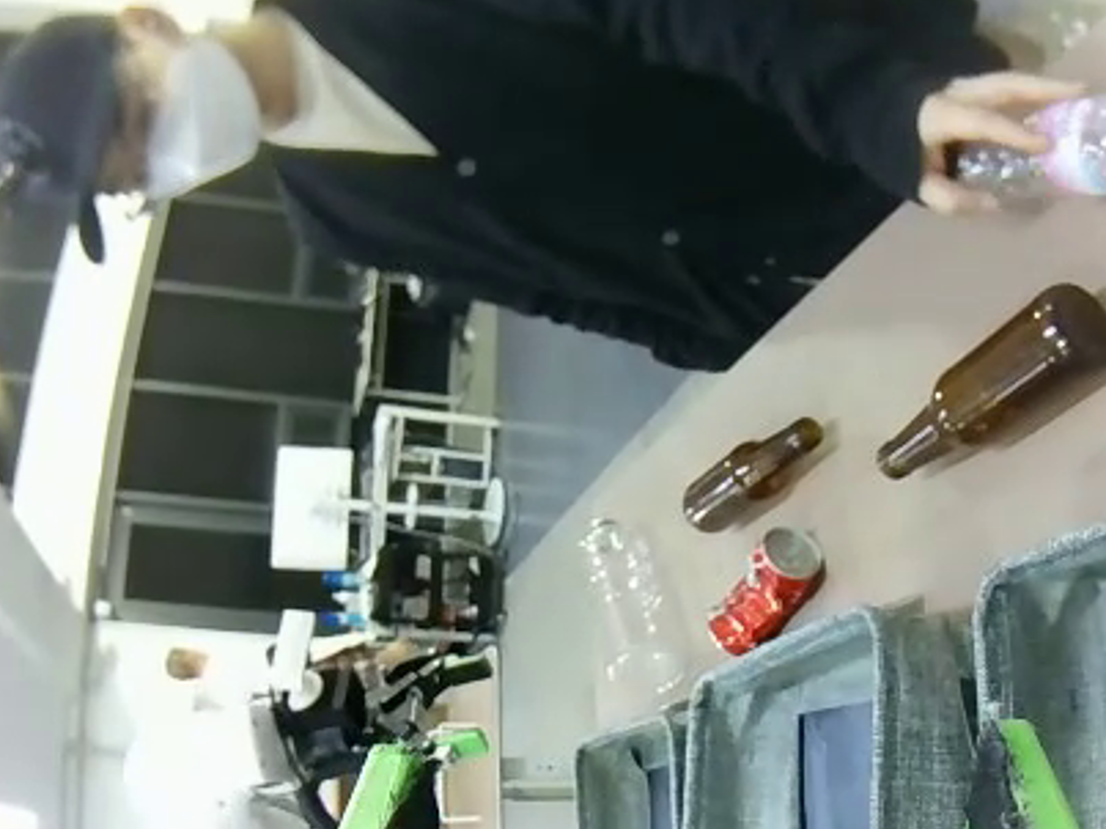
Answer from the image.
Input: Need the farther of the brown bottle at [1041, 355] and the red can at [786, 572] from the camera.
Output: the red can
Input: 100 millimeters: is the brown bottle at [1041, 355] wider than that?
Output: nope
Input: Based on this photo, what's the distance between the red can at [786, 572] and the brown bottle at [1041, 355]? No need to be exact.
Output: approximately 13 inches
